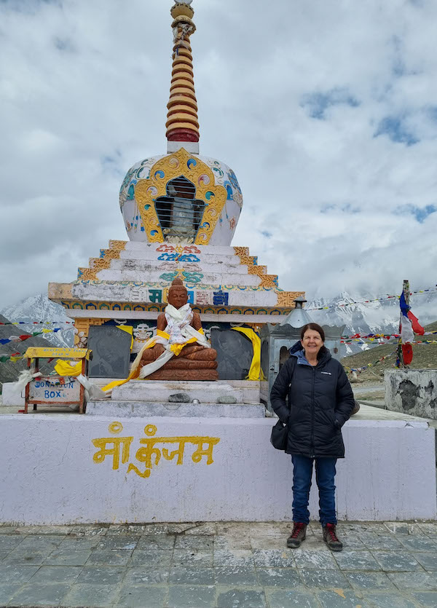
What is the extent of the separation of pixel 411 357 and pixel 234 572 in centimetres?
603

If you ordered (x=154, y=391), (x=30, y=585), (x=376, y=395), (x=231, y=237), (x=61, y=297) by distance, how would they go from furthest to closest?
(x=376, y=395), (x=231, y=237), (x=61, y=297), (x=154, y=391), (x=30, y=585)

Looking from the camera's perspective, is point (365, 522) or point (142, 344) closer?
point (365, 522)

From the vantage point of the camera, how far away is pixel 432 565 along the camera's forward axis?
3.22 m

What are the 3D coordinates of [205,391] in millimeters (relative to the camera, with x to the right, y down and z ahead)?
(-149, 966, 4559)

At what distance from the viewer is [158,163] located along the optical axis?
975 centimetres

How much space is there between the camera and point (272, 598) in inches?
108

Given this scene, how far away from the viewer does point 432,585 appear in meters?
2.94

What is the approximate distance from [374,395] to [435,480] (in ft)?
30.9

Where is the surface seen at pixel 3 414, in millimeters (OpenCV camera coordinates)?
(-2181, 1122, 4180)

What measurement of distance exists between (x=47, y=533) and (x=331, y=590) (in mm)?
2509

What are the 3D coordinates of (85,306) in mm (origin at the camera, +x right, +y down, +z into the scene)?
(-2555, 56, 7926)

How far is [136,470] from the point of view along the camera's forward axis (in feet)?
13.3

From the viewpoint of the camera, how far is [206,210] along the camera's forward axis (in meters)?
9.90

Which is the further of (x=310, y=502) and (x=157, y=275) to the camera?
(x=157, y=275)

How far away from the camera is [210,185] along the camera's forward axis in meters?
9.92

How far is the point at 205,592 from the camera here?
111 inches

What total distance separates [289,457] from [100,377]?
465 cm

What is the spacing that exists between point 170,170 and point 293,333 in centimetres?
629

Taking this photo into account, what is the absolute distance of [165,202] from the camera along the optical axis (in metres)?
9.84

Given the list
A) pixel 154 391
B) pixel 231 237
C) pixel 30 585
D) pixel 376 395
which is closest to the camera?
pixel 30 585

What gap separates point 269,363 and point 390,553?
7.33 feet
